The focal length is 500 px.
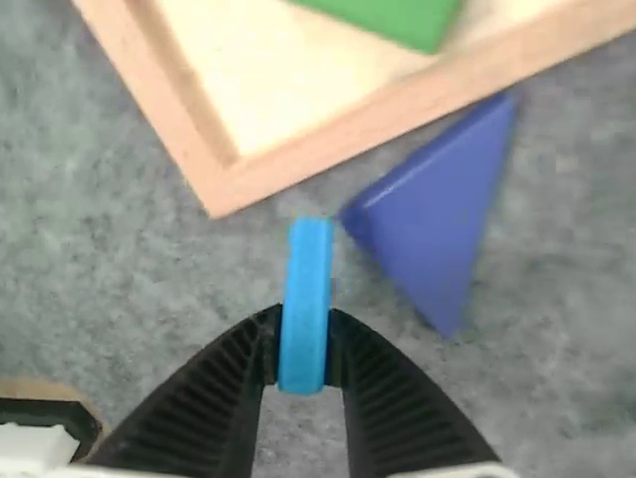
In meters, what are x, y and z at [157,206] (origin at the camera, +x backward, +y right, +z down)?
(-0.128, -0.041, -0.008)

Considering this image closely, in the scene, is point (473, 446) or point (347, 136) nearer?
point (473, 446)

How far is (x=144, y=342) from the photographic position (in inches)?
5.76

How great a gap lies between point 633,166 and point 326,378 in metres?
0.090

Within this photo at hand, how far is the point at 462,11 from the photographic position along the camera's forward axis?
0.341ft

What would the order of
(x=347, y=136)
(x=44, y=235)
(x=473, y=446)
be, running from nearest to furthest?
1. (x=473, y=446)
2. (x=347, y=136)
3. (x=44, y=235)

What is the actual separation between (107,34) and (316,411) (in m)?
0.118

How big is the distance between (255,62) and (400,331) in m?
0.082

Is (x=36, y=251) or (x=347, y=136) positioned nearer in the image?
(x=347, y=136)

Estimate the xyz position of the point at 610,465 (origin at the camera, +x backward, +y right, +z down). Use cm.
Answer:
(-16.5, 9.7, 7.5)

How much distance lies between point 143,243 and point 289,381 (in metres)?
0.055

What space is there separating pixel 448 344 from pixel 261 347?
62mm

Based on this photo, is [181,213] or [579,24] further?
[181,213]

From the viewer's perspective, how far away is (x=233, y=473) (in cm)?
8.3

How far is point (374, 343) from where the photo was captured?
111 mm

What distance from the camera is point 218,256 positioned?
13.4 centimetres

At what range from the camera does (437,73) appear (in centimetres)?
10.4

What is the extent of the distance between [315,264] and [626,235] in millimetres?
82

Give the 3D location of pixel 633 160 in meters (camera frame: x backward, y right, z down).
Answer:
(-0.120, 0.076, -0.019)

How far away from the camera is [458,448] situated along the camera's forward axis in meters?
0.083

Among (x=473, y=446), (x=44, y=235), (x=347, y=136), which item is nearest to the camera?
(x=473, y=446)

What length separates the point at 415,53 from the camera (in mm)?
108

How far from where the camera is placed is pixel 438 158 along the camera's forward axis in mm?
111
